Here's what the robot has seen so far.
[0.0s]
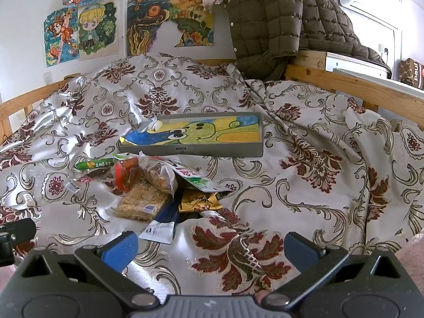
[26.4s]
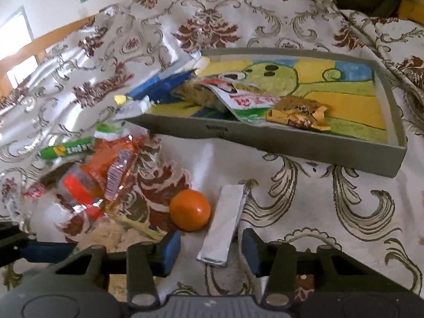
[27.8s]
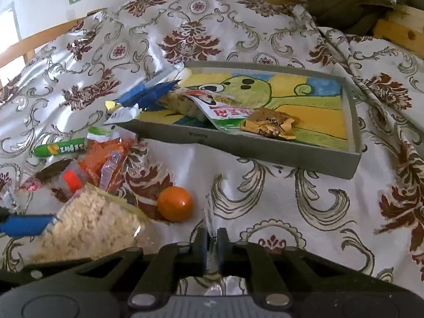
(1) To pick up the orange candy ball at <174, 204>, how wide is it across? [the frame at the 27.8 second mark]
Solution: I'd estimate 0.037 m.
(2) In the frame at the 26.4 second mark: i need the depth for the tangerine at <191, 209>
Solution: I'd estimate 0.178 m.
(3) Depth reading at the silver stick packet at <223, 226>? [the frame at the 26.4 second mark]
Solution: 0.176 m, roughly.
